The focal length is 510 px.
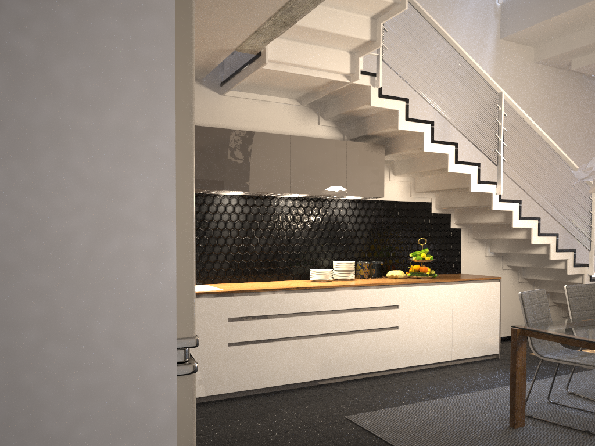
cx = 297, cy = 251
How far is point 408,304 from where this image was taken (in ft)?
16.4

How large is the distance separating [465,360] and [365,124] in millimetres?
2659

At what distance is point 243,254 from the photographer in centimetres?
483

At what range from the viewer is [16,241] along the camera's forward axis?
0.43 m

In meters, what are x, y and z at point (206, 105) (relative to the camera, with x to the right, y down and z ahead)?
(-0.82, -1.32, 4.64)

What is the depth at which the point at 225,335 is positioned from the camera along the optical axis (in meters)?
4.14

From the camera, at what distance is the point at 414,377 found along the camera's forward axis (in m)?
4.83

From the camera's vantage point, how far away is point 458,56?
4.75 metres

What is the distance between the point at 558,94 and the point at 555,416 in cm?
474

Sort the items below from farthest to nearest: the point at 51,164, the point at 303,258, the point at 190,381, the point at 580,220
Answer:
1. the point at 580,220
2. the point at 303,258
3. the point at 190,381
4. the point at 51,164

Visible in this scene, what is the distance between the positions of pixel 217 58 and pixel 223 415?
2.75 meters

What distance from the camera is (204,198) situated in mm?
4638

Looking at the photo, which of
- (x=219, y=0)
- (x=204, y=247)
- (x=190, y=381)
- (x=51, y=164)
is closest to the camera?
(x=51, y=164)

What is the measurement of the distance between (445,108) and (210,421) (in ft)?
11.0

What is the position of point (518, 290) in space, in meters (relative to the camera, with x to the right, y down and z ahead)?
(2.82, 0.50, 6.58)

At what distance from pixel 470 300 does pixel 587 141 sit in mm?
3490

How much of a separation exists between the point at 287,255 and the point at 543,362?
295 cm

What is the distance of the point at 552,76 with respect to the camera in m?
6.75

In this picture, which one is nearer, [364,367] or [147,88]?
[147,88]

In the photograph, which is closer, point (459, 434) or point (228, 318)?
point (459, 434)

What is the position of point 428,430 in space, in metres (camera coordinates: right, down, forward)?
(0.90, 1.23, 3.53)

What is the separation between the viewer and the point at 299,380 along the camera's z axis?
4.47 metres

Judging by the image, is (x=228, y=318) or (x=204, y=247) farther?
(x=204, y=247)
